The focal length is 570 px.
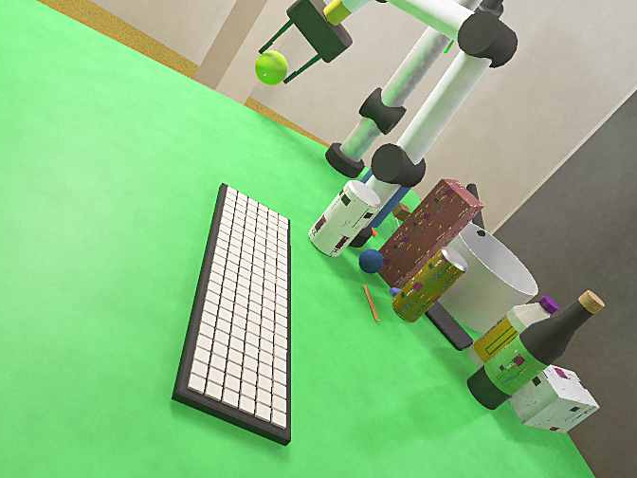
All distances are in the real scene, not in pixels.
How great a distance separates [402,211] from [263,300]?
0.630 meters

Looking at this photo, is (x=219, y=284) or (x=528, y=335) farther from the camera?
(x=528, y=335)

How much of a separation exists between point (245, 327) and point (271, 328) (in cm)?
3.7

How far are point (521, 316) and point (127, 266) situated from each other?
2.067ft

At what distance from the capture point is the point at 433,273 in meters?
0.900

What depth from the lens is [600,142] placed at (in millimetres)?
1532

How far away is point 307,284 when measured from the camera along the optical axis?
84.5 cm

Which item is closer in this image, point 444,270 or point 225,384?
point 225,384

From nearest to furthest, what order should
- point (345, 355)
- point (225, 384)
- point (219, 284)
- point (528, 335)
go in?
1. point (225, 384)
2. point (219, 284)
3. point (345, 355)
4. point (528, 335)

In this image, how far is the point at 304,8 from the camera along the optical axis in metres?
1.100

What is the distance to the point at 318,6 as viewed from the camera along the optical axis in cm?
110.7

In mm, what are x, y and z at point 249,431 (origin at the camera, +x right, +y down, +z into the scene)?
(-69, 192, 563)

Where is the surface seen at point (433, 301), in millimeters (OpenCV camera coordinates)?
(185, 100, 922)

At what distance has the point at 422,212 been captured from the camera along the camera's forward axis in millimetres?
963

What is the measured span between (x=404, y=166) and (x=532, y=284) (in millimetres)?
393

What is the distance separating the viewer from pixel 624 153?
1468 millimetres

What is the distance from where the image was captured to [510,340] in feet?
3.088

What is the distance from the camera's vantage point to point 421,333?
3.102 feet

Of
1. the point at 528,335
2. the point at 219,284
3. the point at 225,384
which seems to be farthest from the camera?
the point at 528,335

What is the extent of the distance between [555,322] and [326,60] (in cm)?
66.6

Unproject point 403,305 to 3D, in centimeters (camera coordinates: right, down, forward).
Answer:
(13.8, 10.9, 93.2)

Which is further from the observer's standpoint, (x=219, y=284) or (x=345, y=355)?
(x=345, y=355)

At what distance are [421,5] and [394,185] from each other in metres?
0.302
